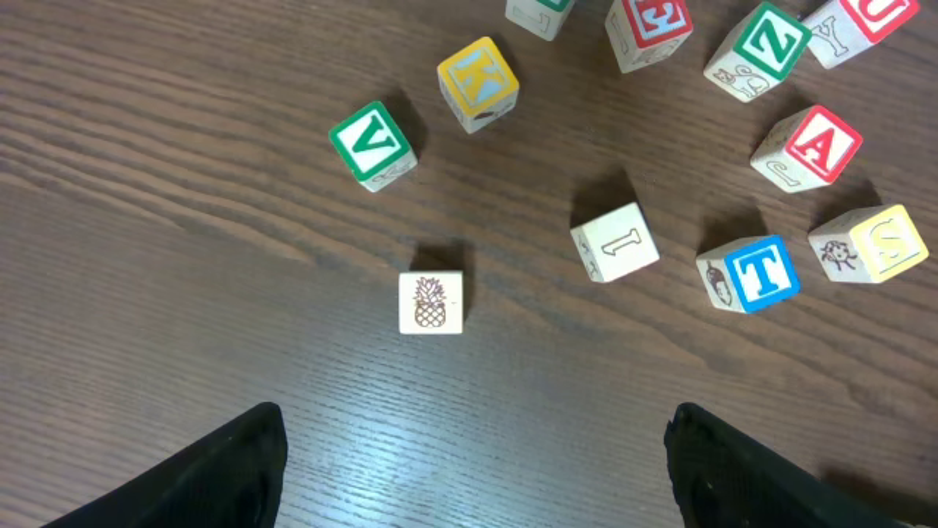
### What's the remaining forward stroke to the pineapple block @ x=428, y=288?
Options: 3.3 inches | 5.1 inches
5.1 inches

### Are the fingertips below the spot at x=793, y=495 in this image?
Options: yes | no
no

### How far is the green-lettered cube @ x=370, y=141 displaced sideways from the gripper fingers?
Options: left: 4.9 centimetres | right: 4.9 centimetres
left: 4.9 centimetres

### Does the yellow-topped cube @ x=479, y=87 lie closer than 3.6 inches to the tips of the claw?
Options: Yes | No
No

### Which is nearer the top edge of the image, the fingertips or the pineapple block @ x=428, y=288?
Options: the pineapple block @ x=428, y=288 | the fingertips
the pineapple block @ x=428, y=288

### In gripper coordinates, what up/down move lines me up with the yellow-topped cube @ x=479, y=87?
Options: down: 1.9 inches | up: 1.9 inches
up: 1.9 inches

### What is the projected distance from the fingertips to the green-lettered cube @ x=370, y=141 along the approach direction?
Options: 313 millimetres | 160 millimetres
160 millimetres

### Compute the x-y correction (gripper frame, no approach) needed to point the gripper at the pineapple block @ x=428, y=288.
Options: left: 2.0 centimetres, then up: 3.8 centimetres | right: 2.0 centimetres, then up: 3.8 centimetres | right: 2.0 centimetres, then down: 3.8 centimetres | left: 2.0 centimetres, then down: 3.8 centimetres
left: 2.0 centimetres, then down: 3.8 centimetres

